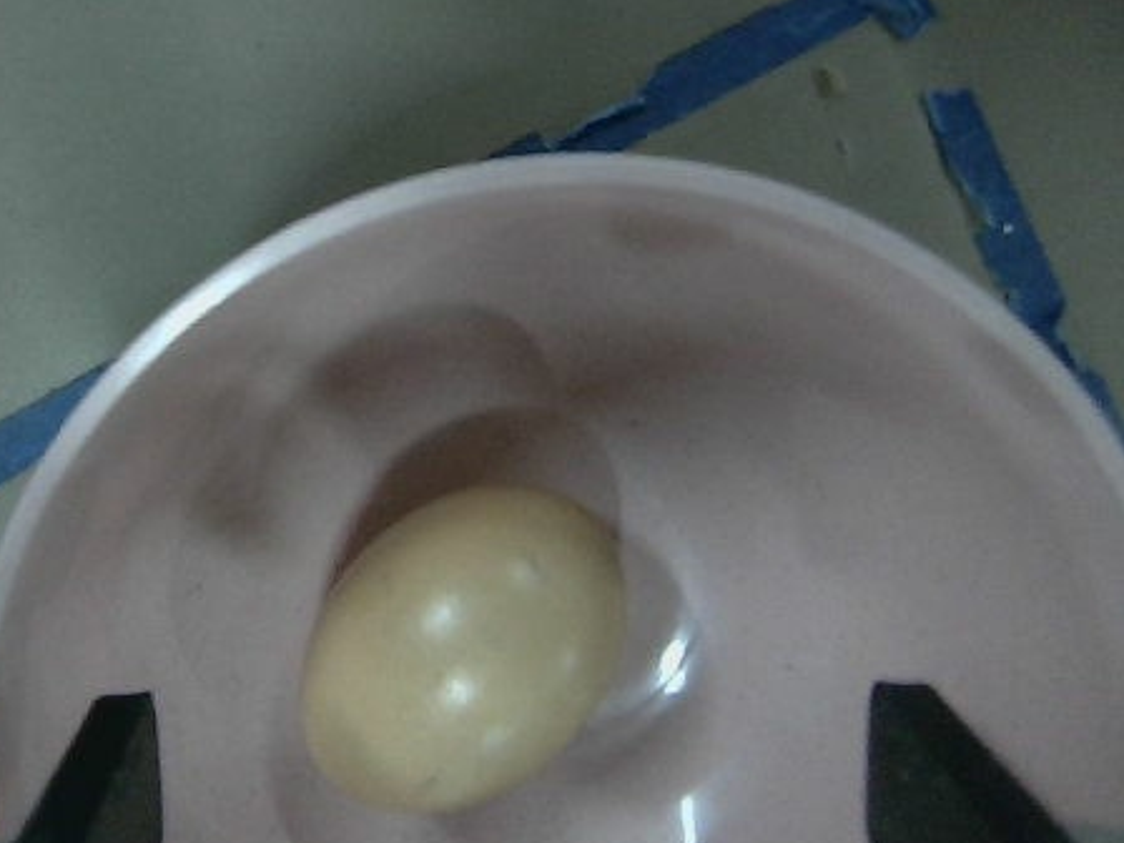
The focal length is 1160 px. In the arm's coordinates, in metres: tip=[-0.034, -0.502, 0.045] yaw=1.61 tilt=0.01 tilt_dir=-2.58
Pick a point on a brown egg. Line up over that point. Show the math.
Brown egg: at (462, 646)
Going straight down, the gripper lands at: (497, 679)
Error right in the picture ≈ -0.005 m
Error up in the picture ≈ 0.005 m
Picture right, in the arm's axes = (cos(yaw), sin(yaw)) = (cos(1.61), sin(1.61)) = (-0.039, 0.999)
Picture up, in the arm's axes = (-sin(yaw), cos(yaw)) = (-0.999, -0.039)
Move = error right * picture right + error up * picture up = -0.005 * (-0.039, 0.999) + 0.005 * (-0.999, -0.039) = (-0.005, -0.005) m
New position = tip + move = (-0.034, -0.502) + (-0.005, -0.005) = (-0.039, -0.507) m
Distance to move = sqrt((-0.005)^2 + (-0.005)^2) = 0.007 m
Lined up already (within 0.02 m)? 0.007 < 0.02, so yes
